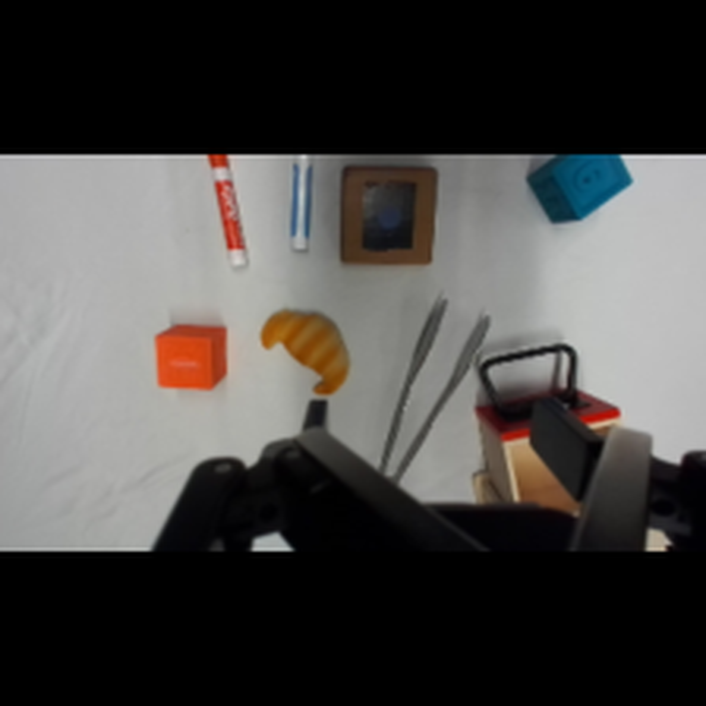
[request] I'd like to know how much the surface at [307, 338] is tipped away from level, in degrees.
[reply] ~12°.
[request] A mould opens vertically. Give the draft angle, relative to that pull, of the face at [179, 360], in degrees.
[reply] ~88°.
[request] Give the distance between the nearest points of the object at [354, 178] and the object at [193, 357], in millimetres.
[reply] ~148 millimeters.
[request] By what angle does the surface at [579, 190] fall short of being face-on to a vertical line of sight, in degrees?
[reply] ~2°.
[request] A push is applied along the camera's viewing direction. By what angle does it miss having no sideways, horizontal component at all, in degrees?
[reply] ~15°.
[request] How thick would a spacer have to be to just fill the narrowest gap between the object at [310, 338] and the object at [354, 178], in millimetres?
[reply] ~66 millimeters.
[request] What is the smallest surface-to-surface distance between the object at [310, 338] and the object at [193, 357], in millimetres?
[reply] ~40 millimeters.
